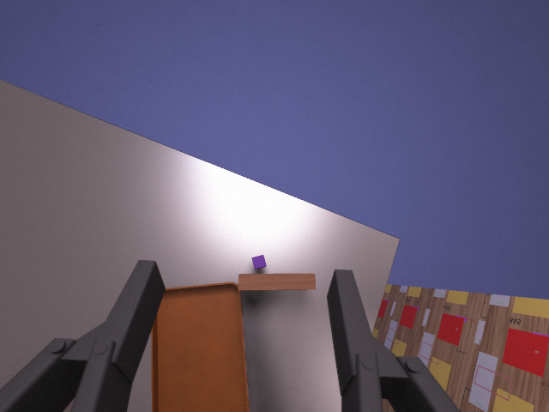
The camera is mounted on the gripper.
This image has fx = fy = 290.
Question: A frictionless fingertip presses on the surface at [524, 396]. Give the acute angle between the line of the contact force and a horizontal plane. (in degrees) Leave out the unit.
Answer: 0

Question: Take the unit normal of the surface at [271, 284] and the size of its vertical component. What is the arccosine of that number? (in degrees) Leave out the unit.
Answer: 0

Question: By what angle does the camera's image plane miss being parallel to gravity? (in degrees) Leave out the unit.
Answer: 77

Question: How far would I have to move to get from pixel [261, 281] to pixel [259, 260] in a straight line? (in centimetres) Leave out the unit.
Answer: 4.7

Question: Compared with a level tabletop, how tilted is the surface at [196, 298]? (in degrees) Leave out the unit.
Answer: 0

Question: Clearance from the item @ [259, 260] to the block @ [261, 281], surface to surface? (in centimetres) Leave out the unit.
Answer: 0.7

